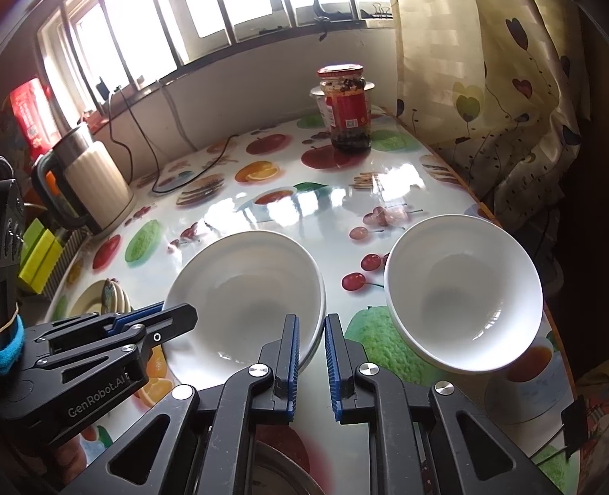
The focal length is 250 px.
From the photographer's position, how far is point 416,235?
15.5 cm

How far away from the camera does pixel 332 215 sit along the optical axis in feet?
0.885

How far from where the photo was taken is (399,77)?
0.387m

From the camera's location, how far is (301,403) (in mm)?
151

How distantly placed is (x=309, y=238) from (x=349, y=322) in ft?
0.335

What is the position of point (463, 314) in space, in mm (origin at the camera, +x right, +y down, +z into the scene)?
(118, 49, 150)

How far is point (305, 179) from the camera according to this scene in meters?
0.331

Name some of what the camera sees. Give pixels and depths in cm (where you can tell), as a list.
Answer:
- steel bowl (285, 482)
- large white bowl (249, 294): 16.6 cm
- smaller white bowl (465, 294): 15.3 cm
- cream kettle (97, 186)

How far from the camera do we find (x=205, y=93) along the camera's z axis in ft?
1.520

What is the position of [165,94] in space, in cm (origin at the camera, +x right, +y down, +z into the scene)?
(-33.8, -37.6, 44.4)

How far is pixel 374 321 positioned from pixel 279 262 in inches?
3.46

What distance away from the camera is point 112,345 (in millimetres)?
84

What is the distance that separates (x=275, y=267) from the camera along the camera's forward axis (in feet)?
0.524

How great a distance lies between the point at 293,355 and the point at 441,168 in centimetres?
31.4

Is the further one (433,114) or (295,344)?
(433,114)

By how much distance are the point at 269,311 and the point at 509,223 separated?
1.556ft

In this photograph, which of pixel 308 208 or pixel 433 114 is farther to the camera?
pixel 433 114

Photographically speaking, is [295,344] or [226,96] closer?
[295,344]
